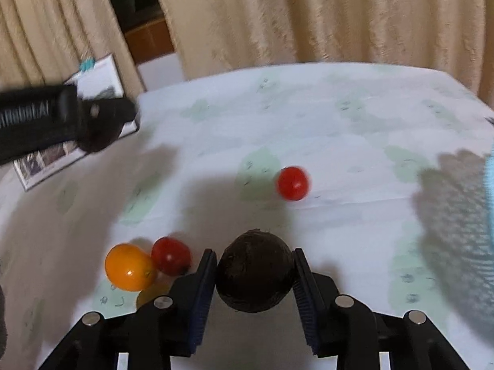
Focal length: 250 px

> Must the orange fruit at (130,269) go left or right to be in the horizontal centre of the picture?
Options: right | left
right
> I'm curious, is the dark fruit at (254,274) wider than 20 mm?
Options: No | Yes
Yes
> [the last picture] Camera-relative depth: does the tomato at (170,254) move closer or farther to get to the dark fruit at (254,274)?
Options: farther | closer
closer
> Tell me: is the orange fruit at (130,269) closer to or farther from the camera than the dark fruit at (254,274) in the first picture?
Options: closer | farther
farther
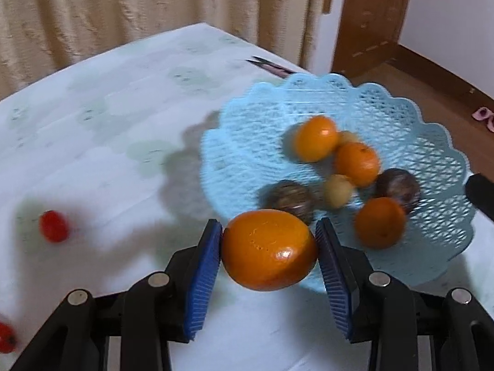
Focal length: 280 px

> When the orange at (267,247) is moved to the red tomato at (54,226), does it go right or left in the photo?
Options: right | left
left
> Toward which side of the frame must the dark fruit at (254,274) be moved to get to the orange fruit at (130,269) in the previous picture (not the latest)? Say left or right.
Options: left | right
left
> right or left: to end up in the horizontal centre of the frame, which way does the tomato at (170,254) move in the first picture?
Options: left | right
right
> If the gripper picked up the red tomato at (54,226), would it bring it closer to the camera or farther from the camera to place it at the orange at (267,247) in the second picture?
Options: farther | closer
closer
